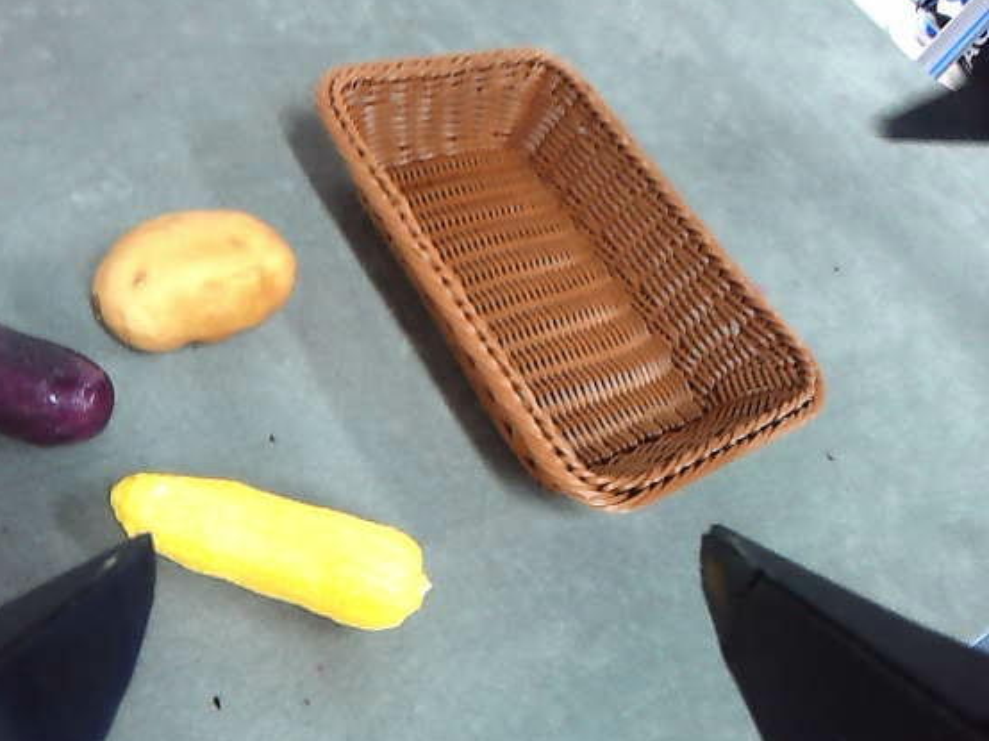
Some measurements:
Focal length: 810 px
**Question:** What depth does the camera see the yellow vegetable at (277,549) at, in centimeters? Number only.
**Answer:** 32.2

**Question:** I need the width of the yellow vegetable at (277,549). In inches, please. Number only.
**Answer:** 1.6

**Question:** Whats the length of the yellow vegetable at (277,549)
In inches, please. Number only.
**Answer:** 5.3

